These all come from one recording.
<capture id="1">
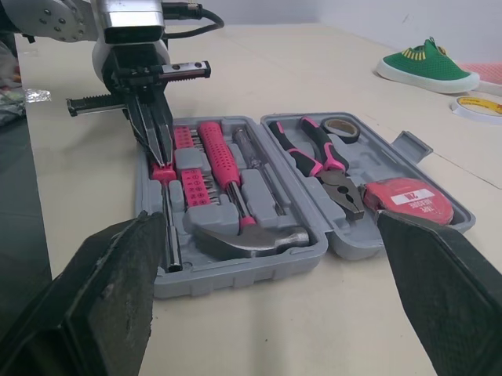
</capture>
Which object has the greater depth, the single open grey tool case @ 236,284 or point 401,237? The single open grey tool case @ 236,284 lies farther out.
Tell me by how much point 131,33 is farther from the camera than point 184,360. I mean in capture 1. That's about 0.075 metres.
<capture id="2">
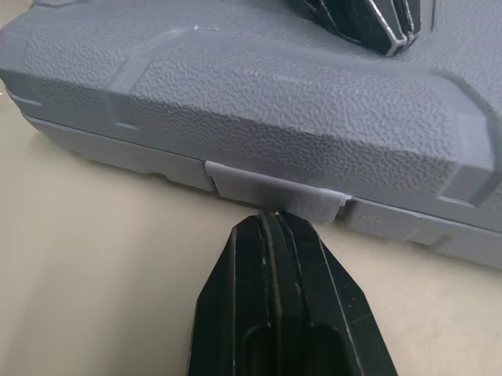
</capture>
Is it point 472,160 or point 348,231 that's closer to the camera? Pretty sure it's point 472,160.
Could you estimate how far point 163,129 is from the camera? It's roughly 0.081 metres from the lens.
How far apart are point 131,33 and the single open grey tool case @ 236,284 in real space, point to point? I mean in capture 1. My estimate is 0.187 metres.
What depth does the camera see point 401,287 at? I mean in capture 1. Estimated at 0.086 metres.
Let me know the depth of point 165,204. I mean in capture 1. Point 165,204 sits about 0.219 metres away.
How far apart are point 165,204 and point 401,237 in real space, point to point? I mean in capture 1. Best guess: 0.168 metres.
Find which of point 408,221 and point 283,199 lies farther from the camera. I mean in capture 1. That's point 283,199.
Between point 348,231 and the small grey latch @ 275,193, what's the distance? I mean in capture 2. It comes to 0.030 metres.
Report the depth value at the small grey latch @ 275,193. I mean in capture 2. 0.086 metres or so.
